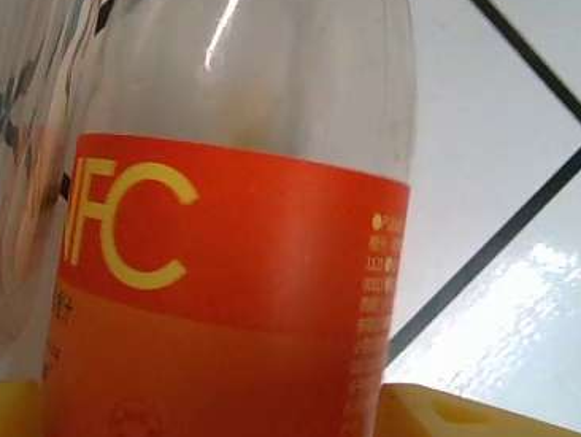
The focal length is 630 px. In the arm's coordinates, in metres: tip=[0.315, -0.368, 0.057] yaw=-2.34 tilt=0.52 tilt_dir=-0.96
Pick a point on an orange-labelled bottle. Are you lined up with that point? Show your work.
Orange-labelled bottle: at (227, 321)
Spot straight below the gripper: (209, 412)
Gap right in the picture ≈ 0.002 m
Gap up in the picture ≈ 0.016 m
Picture right, in the arm's axes = (cos(yaw), sin(yaw)) = (cos(-2.34), sin(-2.34)) = (-0.696, -0.718)
Picture up, in the arm's axes = (-sin(yaw), cos(yaw)) = (0.718, -0.696)
Move = gap right × picture right + gap up × picture up = 0.002 × (-0.696, -0.718) + 0.016 × (0.718, -0.696) = (0.010, -0.013) m
New position = tip + move = (0.315, -0.368) + (0.010, -0.013) = (0.325, -0.381) m
Distance to move = √(0.010² + (-0.013)²) = 0.016 m
Lined up (within 0.02 m)? 0.016 < 0.02, so yes
